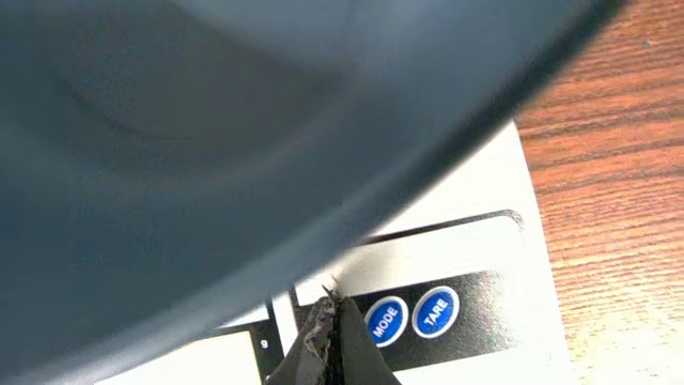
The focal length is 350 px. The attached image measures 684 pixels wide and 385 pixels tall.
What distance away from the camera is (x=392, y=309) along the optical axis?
0.099 meters

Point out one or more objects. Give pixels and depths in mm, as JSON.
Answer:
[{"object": "blue MODE button", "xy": [385, 318], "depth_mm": 99}, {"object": "blue TARE button", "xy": [436, 310], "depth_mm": 98}]

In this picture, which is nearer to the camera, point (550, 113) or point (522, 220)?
point (522, 220)

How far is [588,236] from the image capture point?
0.379 ft

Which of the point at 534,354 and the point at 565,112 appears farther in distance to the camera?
the point at 565,112

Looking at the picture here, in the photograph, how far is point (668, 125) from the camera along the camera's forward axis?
0.117 m

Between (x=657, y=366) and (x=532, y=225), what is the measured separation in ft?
0.219

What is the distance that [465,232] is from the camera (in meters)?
0.098

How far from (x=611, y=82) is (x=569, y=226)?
5.3 cm

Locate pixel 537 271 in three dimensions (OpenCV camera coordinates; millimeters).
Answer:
(55, 22, 97)

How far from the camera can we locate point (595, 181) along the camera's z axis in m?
0.117

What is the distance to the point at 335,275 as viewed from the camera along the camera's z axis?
10.0 cm

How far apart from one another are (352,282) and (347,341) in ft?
0.104

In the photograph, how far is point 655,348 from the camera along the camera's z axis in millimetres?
110

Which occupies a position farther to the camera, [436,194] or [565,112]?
[565,112]

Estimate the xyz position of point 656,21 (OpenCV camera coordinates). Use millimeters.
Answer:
(111, -60, 121)

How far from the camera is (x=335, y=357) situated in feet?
0.206

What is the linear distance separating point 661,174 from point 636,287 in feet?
0.127
